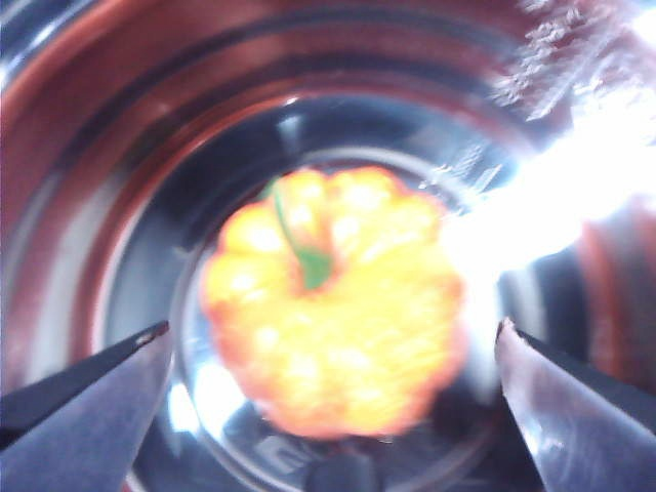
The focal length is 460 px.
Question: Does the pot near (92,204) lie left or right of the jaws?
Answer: Left.

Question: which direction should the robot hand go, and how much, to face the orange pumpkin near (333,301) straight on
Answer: Left 1 mm / up 14 mm.

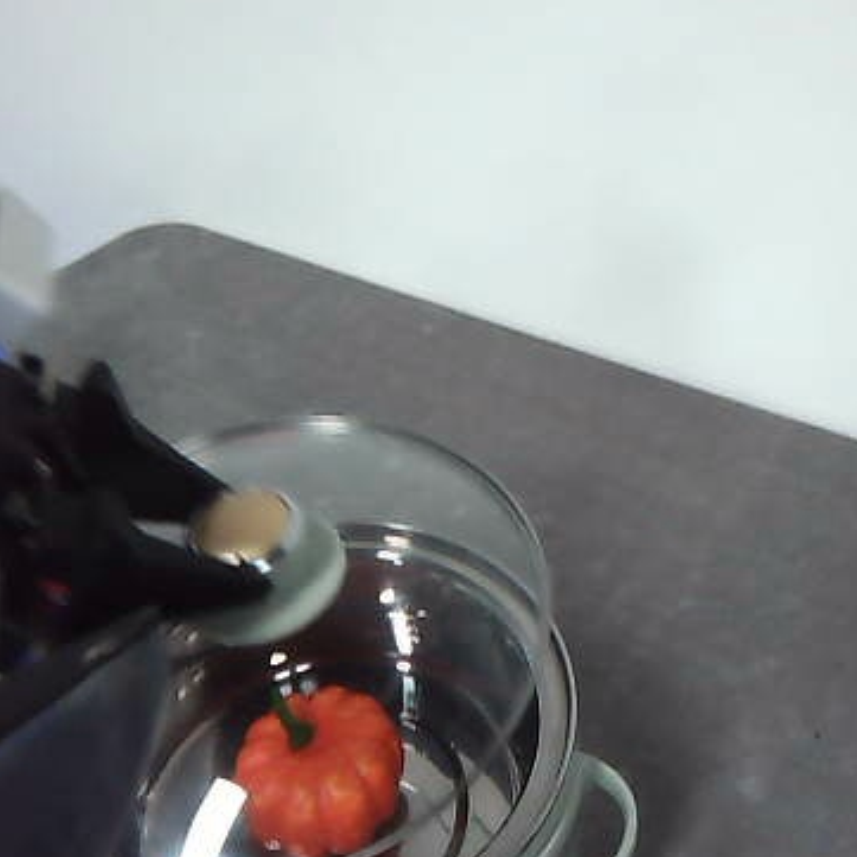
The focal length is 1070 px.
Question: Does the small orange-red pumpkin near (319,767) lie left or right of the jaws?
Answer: Left.

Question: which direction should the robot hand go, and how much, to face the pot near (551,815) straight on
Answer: Right 3 mm / down 246 mm.

